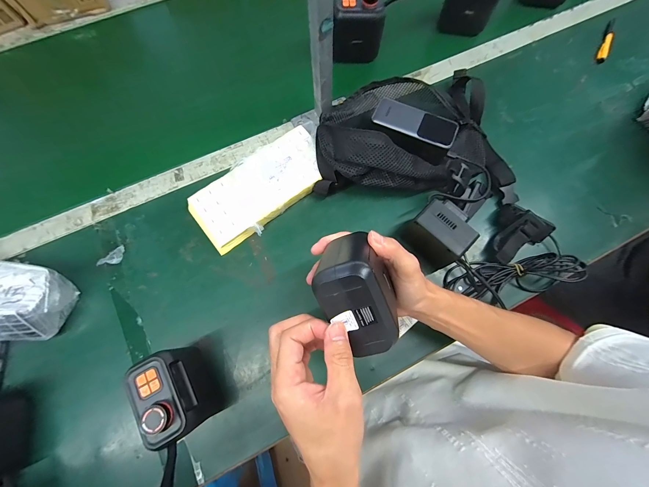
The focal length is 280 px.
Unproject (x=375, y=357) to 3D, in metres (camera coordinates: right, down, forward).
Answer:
(0.069, 0.154, 0.375)

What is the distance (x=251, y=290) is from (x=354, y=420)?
0.250 meters

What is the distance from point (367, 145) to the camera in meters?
0.370

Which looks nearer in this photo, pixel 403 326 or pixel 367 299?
pixel 367 299

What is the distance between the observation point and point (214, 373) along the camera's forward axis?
36.3 cm

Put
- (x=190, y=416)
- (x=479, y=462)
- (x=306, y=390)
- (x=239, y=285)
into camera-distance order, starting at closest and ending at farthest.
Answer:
(x=306, y=390) < (x=479, y=462) < (x=190, y=416) < (x=239, y=285)

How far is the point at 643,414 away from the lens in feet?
0.667

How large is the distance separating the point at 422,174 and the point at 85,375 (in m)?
0.538

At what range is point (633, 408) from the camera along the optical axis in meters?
0.209

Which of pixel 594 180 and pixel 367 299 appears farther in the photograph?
pixel 594 180

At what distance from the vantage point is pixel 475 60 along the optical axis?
1.760ft

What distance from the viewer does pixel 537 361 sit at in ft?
1.002

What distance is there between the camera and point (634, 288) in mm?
583

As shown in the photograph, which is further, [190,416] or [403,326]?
[403,326]

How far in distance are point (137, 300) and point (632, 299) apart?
936 mm

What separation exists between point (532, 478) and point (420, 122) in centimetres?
43.0

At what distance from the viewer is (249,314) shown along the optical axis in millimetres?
396

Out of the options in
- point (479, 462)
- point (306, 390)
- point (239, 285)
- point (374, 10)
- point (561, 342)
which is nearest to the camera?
point (306, 390)

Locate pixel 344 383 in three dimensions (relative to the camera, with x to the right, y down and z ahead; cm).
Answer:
(1.4, 10.2, 20.0)

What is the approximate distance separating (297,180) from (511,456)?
39.1 centimetres

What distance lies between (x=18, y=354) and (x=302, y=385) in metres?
0.423

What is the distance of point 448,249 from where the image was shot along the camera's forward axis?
13.74 inches

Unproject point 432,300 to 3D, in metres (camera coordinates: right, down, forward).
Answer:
(0.115, 0.061, 0.294)
